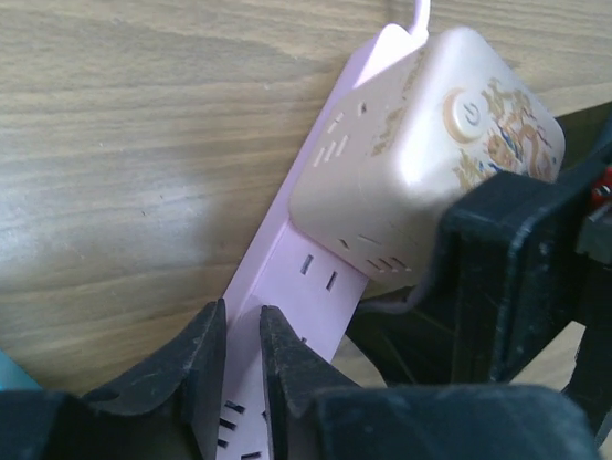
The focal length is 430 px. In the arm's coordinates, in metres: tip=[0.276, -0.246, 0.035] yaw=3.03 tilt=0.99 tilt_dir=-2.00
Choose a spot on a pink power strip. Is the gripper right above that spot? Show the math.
Pink power strip: pixel (286, 271)
Going straight down, the gripper lands at: (244, 313)
Error right in the picture: about 0.015 m
Error up in the picture: about 0.014 m
Picture right, in the arm's axes = (cos(yaw), sin(yaw)) = (cos(3.03), sin(3.03)) = (-0.994, 0.111)
Picture up, in the arm's axes = (-sin(yaw), cos(yaw)) = (-0.111, -0.994)
Move = error right * picture right + error up * picture up = 0.015 * (-0.994, 0.111) + 0.014 * (-0.111, -0.994) = (-0.016, -0.012) m
New position = tip + move = (0.276, -0.246) + (-0.016, -0.012) = (0.260, -0.258) m
Length of the move = sqrt((-0.016)^2 + (-0.012)^2) = 0.02000 m
Lined up (within 0.02 m)? 0.02000 >= 0.02, so no
